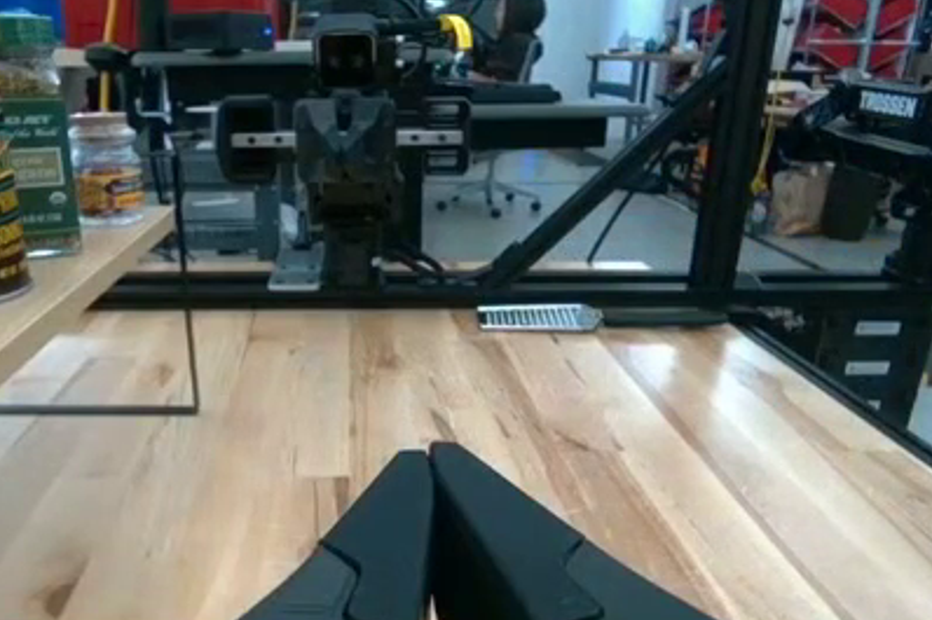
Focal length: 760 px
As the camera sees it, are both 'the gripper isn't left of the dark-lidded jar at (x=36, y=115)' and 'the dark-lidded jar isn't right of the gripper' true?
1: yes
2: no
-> 1
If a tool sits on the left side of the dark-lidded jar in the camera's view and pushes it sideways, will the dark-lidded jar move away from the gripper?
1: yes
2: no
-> 2
